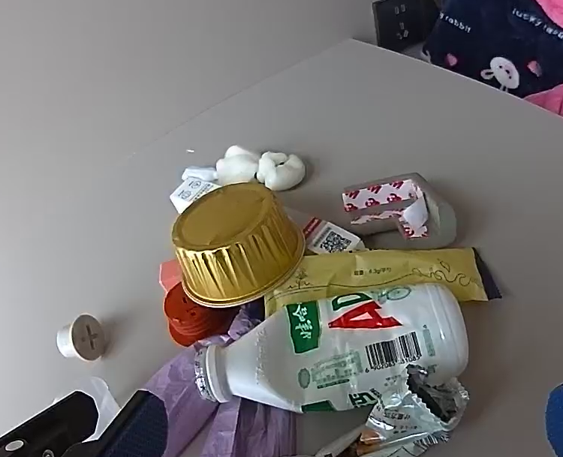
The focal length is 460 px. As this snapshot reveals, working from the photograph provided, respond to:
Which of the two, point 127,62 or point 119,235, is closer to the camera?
point 119,235

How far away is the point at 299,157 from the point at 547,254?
205mm

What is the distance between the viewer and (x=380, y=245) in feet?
0.963

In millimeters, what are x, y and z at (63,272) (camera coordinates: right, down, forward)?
(-196, 35, 377)

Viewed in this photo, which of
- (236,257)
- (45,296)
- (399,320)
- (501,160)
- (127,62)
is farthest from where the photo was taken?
(127,62)

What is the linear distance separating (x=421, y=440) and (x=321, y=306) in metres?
0.089

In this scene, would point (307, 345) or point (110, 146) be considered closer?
point (307, 345)

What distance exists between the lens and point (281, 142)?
0.423 metres

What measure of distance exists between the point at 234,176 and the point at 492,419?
0.849ft

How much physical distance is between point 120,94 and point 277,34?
0.637ft

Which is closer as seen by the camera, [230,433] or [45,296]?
[230,433]

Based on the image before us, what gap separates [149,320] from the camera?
1.028 ft

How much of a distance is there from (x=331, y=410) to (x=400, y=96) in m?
0.318

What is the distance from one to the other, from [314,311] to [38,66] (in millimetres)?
353

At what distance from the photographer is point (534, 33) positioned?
0.466m

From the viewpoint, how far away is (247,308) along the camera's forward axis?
0.271 meters

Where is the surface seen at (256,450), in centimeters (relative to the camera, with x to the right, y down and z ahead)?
(-1.6, 11.5, 22.1)

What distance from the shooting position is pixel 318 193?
35.8cm

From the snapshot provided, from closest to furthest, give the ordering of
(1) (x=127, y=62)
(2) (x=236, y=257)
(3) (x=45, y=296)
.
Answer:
(2) (x=236, y=257)
(3) (x=45, y=296)
(1) (x=127, y=62)

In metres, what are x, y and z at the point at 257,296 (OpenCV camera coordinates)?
(-0.013, 0.037, 0.253)

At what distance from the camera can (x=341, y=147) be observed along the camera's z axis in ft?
1.295

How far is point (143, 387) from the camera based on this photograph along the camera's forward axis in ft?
0.901

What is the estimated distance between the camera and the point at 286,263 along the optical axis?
26.1 cm
